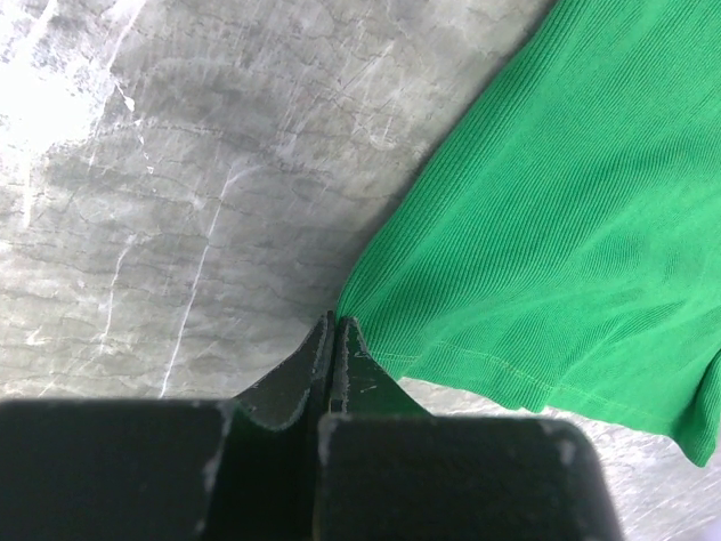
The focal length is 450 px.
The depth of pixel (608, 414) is 29.0 cm.
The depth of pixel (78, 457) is 3.1 cm.
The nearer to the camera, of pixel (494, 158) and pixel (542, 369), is pixel (494, 158).
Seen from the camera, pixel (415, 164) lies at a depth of 14.8 cm.
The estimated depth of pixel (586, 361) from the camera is 24.4 cm.
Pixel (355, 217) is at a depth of 15.1 cm.
